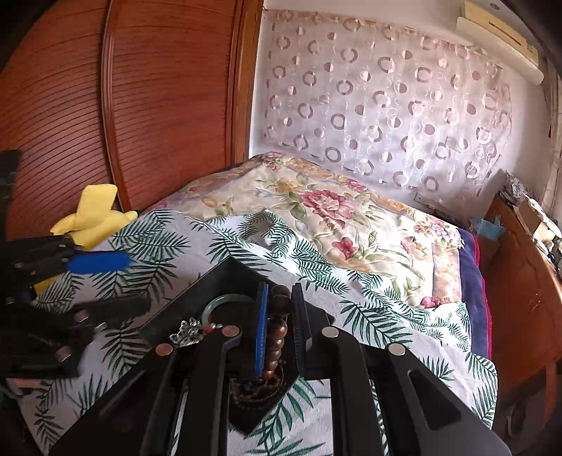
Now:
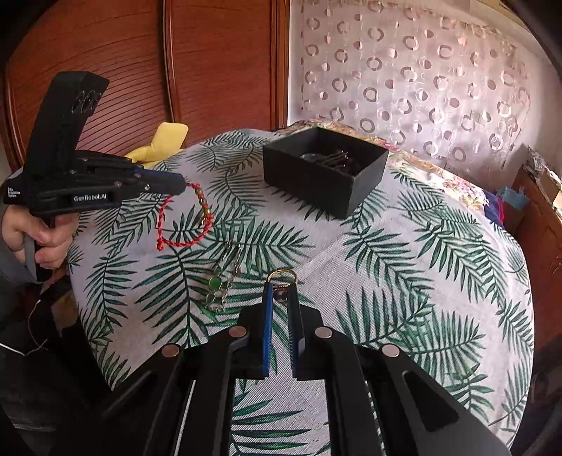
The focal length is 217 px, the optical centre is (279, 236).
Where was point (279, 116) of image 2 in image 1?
[237, 147]
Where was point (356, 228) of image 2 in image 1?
[264, 442]
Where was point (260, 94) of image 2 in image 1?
[213, 127]
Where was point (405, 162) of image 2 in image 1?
[372, 205]
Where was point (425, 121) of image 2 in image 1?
[396, 149]
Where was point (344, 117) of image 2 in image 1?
[308, 145]
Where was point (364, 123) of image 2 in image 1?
[330, 152]
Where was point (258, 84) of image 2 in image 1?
[211, 115]
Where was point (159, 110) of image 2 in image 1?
[96, 155]
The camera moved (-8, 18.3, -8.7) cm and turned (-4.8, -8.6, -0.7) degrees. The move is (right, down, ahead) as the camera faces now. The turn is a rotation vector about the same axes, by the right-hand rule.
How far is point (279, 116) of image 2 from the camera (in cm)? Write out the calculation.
In image 1: (237, 147)
Lens distortion: too large to triangulate
Estimated depth ≈ 135.0 cm
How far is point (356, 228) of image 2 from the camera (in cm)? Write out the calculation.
In image 1: (264, 442)
Lens distortion: too large to triangulate
Estimated depth ≈ 23.0 cm
